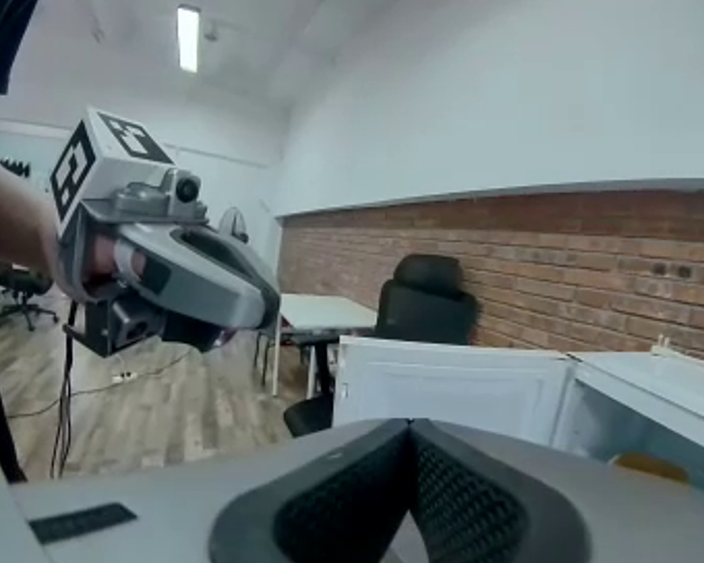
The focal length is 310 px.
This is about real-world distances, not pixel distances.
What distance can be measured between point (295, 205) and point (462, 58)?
8.337 ft

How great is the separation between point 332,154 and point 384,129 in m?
0.882

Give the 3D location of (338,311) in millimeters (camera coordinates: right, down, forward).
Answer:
(-80, 174, 1829)

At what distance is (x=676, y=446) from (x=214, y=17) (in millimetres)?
4132

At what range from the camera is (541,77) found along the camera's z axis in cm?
83.8

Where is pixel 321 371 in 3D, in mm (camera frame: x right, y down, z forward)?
(-140, 402, 1395)

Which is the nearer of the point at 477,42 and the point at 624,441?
the point at 624,441

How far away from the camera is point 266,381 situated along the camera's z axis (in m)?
2.391

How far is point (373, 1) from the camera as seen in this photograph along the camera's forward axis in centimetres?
204.3

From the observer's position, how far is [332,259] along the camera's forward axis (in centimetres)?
272.0

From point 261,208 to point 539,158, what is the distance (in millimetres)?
4230

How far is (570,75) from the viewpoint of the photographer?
28.90 inches

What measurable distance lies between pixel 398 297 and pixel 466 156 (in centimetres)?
70.9

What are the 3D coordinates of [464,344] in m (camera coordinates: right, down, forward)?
(0.458, 0.266, 1.217)

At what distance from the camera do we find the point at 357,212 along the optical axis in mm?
2364

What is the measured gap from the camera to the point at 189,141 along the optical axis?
396.0 centimetres

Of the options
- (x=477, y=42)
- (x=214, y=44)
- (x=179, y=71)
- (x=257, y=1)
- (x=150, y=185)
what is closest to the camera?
(x=150, y=185)

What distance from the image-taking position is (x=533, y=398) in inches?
16.26

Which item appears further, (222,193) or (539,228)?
(222,193)

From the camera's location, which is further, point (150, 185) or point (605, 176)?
point (605, 176)

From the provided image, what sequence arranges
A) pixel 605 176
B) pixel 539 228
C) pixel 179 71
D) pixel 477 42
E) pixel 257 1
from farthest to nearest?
pixel 179 71 → pixel 257 1 → pixel 477 42 → pixel 539 228 → pixel 605 176

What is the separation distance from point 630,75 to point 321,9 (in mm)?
2709

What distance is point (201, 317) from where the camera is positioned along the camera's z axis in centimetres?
16.9
